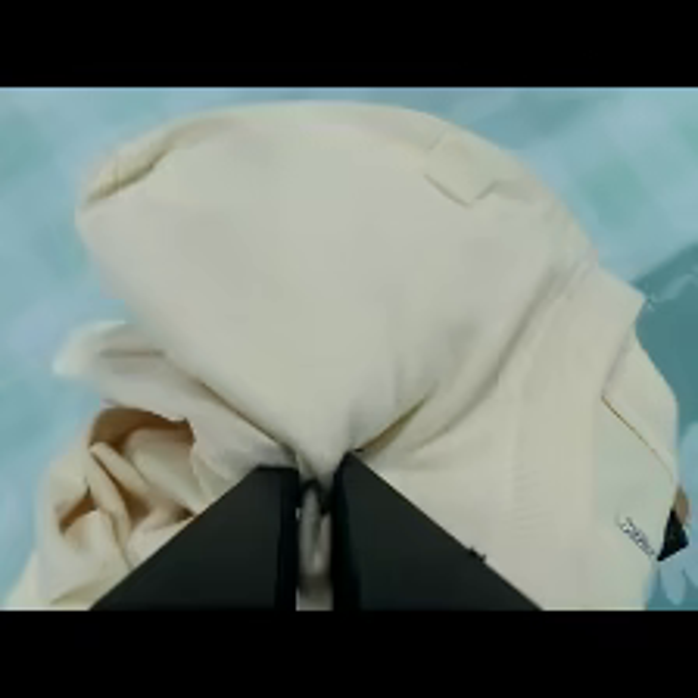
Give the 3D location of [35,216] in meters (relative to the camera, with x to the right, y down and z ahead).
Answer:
(-0.180, -0.090, 0.465)

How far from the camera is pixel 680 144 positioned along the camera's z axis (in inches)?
19.48

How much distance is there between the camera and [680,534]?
46.4 centimetres

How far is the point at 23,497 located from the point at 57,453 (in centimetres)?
3.1

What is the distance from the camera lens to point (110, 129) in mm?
477

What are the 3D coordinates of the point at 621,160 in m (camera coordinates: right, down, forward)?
(0.194, -0.132, 0.490)

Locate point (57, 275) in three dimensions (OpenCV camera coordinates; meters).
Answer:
(-0.164, -0.053, 0.460)

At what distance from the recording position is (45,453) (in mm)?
444

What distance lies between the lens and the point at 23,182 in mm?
468

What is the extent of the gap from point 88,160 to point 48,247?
6.2cm

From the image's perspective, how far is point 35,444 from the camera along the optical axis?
444 millimetres

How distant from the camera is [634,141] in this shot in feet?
1.622

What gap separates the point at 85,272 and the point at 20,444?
0.110m

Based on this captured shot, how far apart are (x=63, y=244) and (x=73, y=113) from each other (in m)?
0.087

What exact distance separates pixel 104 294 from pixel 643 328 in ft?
1.108

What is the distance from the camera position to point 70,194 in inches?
18.44

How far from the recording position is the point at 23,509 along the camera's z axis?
0.439m

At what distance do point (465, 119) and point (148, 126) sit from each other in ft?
0.675
